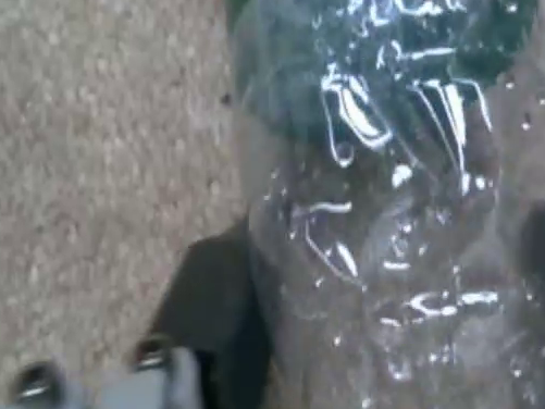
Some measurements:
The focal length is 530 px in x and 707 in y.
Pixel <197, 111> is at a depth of 16.2 centimetres.
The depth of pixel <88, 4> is 17.9 centimetres.
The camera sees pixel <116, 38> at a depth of 17.3 centimetres.
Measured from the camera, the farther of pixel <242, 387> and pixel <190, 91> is pixel <190, 91>.
